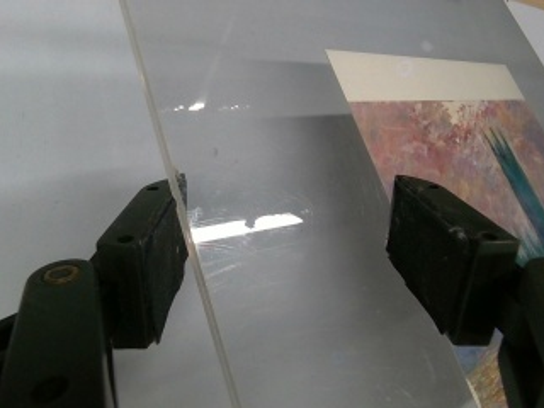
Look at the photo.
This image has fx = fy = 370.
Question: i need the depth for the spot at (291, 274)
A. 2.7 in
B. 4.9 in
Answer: B. 4.9 in

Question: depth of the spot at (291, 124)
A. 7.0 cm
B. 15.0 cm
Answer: B. 15.0 cm

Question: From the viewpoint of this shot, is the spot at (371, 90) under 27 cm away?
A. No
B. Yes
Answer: B. Yes

